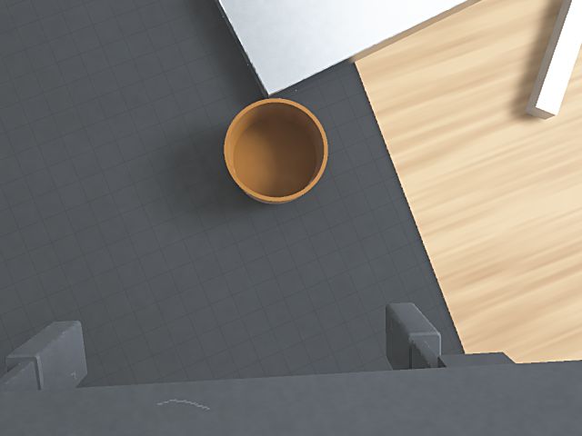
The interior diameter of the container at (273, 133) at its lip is 41 mm.
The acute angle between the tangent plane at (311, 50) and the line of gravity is 90°.
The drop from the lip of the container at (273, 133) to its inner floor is 21 mm.
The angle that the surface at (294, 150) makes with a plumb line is 90°.
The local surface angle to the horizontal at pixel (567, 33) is 1°.
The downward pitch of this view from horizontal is 85°.
